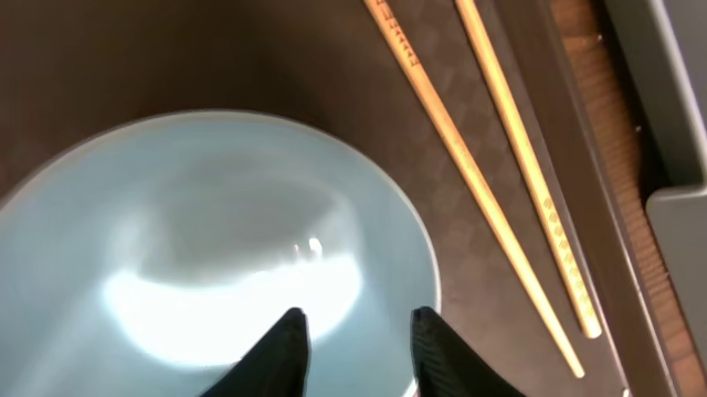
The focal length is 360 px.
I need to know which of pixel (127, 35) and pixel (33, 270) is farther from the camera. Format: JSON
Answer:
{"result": "pixel (127, 35)"}
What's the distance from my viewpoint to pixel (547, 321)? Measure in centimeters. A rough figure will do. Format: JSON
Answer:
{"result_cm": 17}
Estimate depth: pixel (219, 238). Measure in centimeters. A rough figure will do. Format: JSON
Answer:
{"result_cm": 14}
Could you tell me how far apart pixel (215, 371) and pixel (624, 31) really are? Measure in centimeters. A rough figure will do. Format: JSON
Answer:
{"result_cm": 24}
